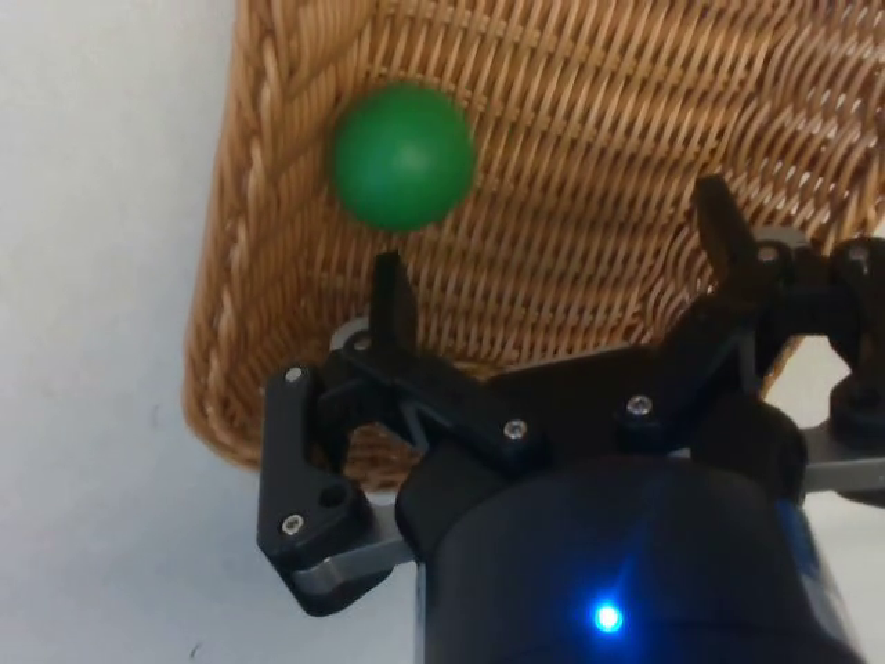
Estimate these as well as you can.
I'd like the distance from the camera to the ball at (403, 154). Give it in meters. Approximately 0.249 meters
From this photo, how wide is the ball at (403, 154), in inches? Approximately 1.9 inches
